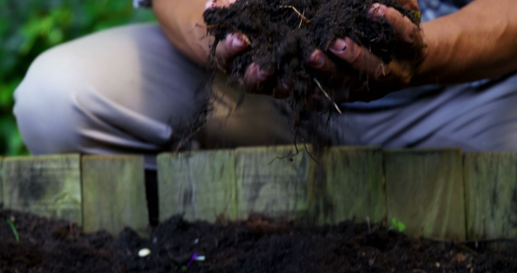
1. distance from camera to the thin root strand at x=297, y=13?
I'd say 95.4 cm.
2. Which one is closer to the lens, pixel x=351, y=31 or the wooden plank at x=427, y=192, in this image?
Pixel x=351, y=31 is nearer.
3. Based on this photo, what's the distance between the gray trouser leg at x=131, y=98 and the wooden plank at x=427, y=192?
About 48.6 cm, straight-line.
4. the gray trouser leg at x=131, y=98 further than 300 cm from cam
no
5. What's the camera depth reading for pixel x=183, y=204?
Depth: 127.3 cm.
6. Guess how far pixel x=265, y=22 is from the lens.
It's 94.0 cm away.
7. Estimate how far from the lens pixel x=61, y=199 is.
Approximately 127.5 cm.
